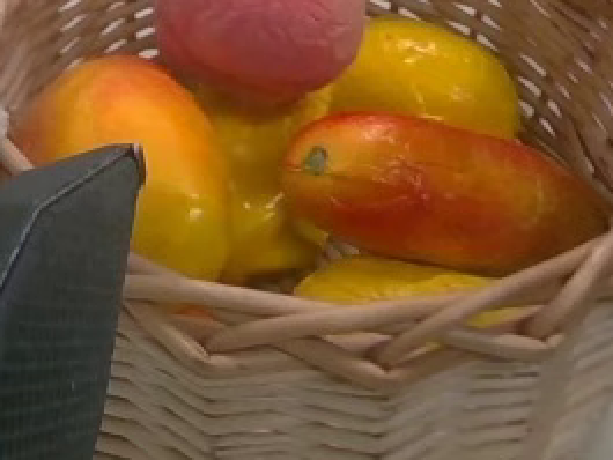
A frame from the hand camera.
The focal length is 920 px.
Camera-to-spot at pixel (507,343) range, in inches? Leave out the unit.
6.7
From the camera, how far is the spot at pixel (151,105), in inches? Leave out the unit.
9.4
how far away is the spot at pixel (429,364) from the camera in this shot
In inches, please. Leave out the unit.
6.8
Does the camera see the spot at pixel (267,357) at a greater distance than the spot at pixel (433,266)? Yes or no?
no
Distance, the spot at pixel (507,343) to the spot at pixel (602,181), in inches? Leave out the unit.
4.9
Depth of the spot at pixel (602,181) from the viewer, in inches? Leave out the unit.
10.9
